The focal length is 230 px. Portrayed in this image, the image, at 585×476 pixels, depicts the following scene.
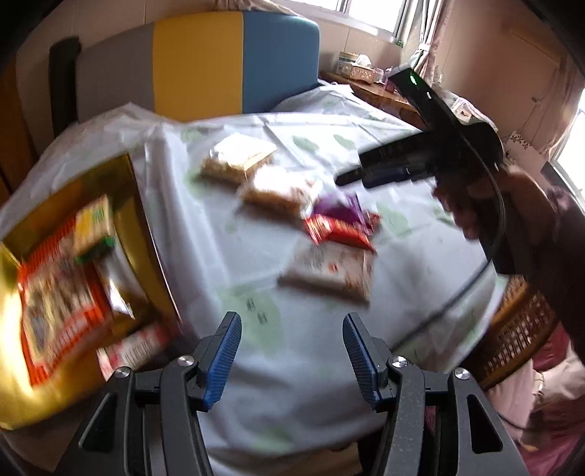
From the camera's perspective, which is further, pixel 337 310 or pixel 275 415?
pixel 337 310

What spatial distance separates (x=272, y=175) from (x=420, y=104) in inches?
7.41

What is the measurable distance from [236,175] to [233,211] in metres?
0.056

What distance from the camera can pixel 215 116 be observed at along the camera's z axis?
838mm

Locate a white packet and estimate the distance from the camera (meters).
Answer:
(330, 272), 0.205 meters

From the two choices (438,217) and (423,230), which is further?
(438,217)

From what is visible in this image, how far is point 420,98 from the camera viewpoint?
0.146 metres

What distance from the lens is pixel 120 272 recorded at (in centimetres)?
15.9

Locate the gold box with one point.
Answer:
(137, 206)

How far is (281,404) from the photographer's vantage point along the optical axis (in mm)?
136

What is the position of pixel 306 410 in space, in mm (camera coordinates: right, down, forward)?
(11, 129, 135)

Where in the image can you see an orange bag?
(53,305)

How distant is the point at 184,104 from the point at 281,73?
43.7cm

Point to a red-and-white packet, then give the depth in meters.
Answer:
[134,346], 0.126 meters

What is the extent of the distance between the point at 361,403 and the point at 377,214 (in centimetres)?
21.9

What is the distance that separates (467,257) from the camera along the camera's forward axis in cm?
27.8

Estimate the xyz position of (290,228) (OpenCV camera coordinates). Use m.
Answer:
(-0.002, -0.011, 0.251)

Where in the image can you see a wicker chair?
[522, 324]

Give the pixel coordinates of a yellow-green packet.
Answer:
(93,224)

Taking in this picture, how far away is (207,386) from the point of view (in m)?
0.062

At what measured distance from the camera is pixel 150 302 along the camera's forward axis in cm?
15.3

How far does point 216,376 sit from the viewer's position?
0.070 m
